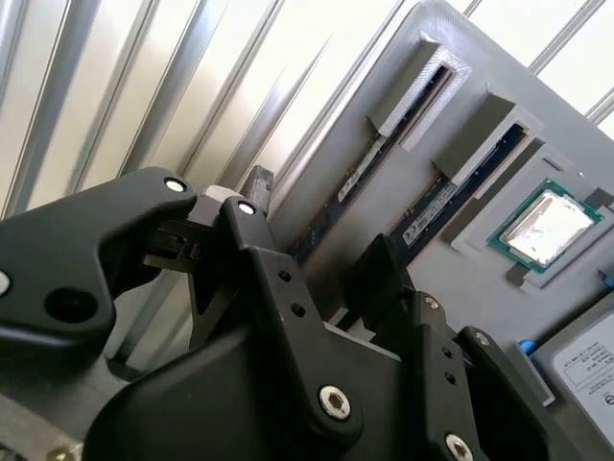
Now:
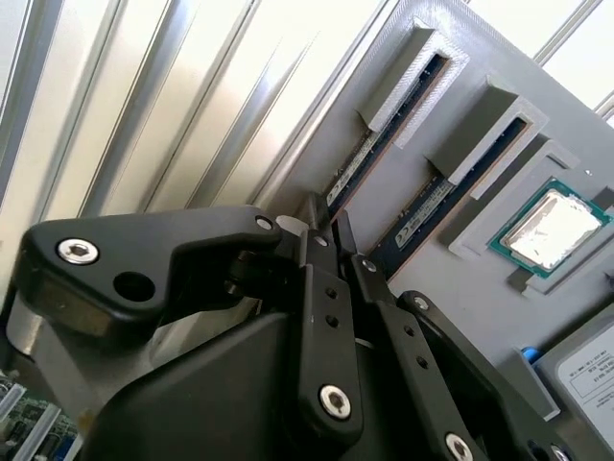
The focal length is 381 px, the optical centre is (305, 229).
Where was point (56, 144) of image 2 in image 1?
[82, 146]
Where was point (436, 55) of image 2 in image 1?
[442, 67]
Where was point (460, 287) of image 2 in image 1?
[461, 282]
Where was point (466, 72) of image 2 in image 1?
[469, 82]
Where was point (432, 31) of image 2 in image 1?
[437, 45]
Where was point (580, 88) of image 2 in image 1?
[574, 96]
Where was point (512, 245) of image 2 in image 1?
[511, 242]
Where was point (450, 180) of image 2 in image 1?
[454, 181]
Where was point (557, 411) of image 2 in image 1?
[552, 398]
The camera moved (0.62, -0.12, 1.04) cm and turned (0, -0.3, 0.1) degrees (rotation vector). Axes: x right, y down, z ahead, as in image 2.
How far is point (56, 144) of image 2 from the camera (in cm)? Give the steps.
Same point in image 1: (82, 146)
Lens distortion: small
Corrected for the turn = (82, 146) rotated by (0, 0.3, -0.1) degrees = (85, 147)
Parallax in x = 85 - 56 = 29 px
Pixels from centre = 85 - 305 = -220 px
Depth = (focal length · move right - pixels from centre · move ahead) / parallax = (381 · 0.62 - (-220) · 1.04) / 29 = (236.22 - (-228.8)) / 29 = 465.02 / 29 = 16.0 cm
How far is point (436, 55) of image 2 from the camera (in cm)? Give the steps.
Same point in image 1: (442, 67)
Lens distortion: small
Corrected for the turn = (442, 67) rotated by (0, 0.3, -0.1) degrees = (444, 66)
Parallax in y = 66 - 55 = 11 px
Pixels from centre = 66 - 229 = -163 px
Depth = (focal length · move down - pixels from centre · move ahead) / parallax = (381 · (-0.12) - (-163) · 1.04) / 11 = (-45.72 - (-169.52)) / 11 = 123.8 / 11 = 11.3 cm
